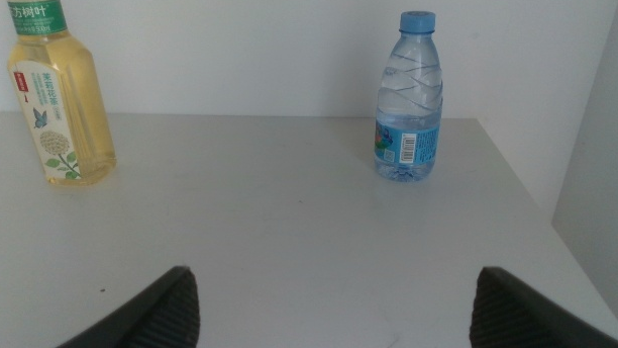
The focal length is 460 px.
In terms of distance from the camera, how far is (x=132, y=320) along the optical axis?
0.283ft

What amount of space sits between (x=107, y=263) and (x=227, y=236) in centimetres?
9.8

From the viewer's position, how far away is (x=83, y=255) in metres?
0.380

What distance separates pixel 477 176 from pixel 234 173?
0.267m

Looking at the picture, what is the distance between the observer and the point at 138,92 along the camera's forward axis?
638mm

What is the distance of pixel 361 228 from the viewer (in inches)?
16.37

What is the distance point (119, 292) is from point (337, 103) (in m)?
0.396

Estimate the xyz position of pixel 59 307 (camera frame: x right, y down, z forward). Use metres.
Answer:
(-0.178, 0.095, 0.329)

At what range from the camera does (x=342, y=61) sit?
609mm

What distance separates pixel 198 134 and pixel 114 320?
526 millimetres

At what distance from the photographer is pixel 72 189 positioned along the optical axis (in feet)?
1.551

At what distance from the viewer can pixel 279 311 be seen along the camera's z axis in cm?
32.7

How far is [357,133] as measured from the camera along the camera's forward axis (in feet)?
1.988

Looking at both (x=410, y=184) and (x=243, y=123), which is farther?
(x=243, y=123)

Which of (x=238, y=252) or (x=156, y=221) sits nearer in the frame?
(x=238, y=252)

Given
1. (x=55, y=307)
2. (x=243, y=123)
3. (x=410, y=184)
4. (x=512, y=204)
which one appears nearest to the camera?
(x=55, y=307)

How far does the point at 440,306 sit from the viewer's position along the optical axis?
33.1cm

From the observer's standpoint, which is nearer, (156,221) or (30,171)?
(156,221)

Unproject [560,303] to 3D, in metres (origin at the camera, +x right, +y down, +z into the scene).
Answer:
(0.184, 0.095, 0.333)

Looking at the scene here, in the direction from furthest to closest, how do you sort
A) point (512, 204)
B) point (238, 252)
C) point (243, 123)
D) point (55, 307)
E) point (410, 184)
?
1. point (243, 123)
2. point (410, 184)
3. point (512, 204)
4. point (238, 252)
5. point (55, 307)

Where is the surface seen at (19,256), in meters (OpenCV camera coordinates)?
(-0.237, 0.067, 0.378)

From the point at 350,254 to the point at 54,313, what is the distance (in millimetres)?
224

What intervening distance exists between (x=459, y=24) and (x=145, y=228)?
446 mm
